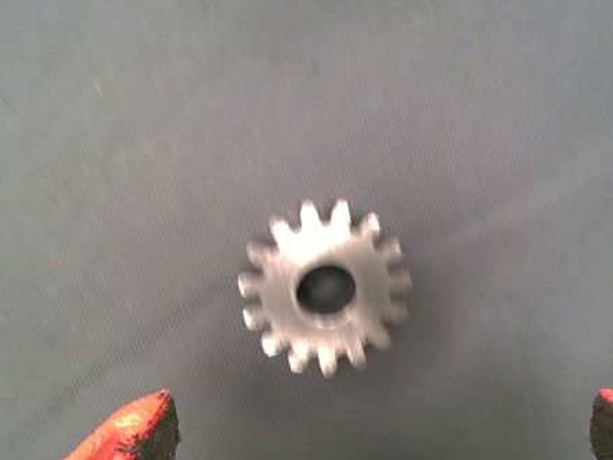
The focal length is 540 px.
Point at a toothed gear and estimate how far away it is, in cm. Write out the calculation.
Pixel: (339, 247)
Edge pixels: (300, 220), (348, 358)
Apparent size = sqrt((348 - 300)^2 + (358 - 220)^2) = 146 px
Actual size ≈ 3.8 cm
Distance from the camera = focal length * actual size / apparent size = 540 * 3.8 / 146 = 14.1 cm
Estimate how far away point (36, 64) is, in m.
0.134
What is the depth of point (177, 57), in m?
0.137
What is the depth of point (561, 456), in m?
0.176
